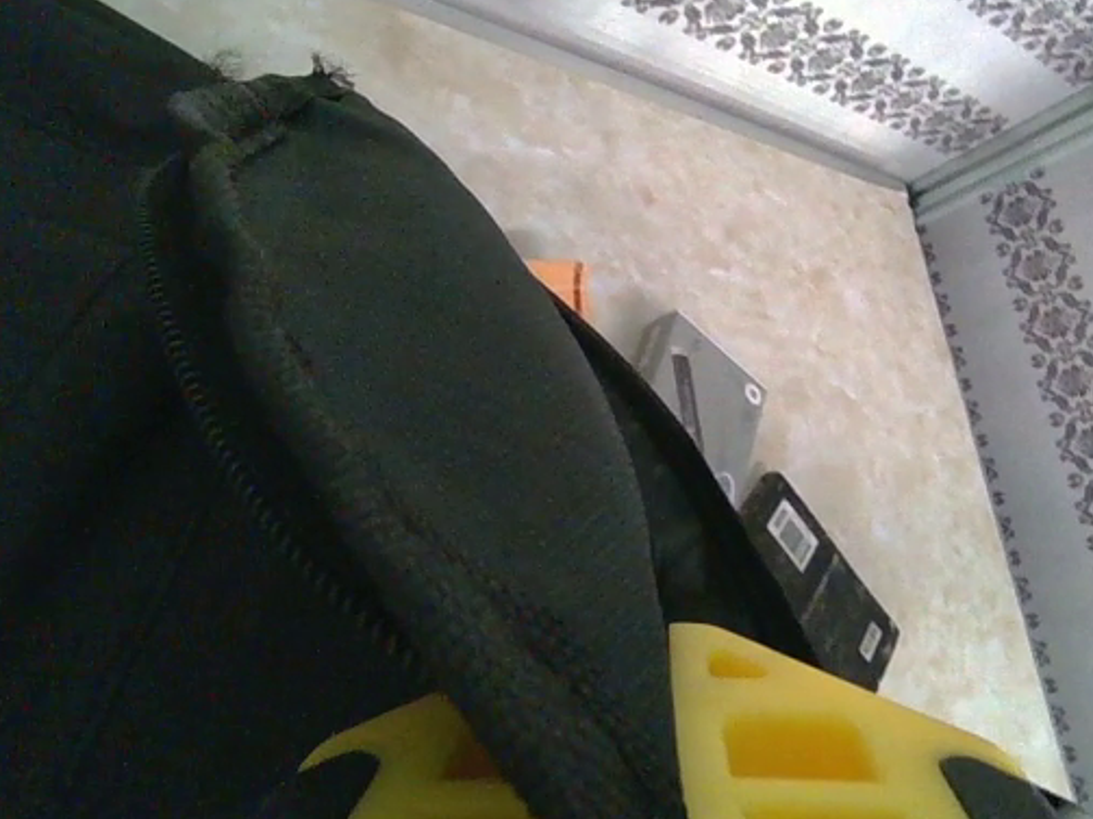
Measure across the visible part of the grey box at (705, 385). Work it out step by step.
Physical size: about 9.8 cm
Opposite edges: (660, 320), (753, 453)
Size in the image = sqrt((753 - 660)^2 + (453 - 320)^2) = 162 px
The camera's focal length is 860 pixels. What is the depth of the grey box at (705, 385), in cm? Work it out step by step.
Depth = focal length * physical size / size in the image = 860 * 9.8 / 162 = 52.0 cm
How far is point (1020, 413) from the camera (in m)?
0.841
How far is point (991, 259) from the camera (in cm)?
87.6
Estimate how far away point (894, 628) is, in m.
0.577
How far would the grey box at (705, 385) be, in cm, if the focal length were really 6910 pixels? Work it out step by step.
Depth = focal length * physical size / size in the image = 6910 * 9.8 / 162 = 418.0 cm
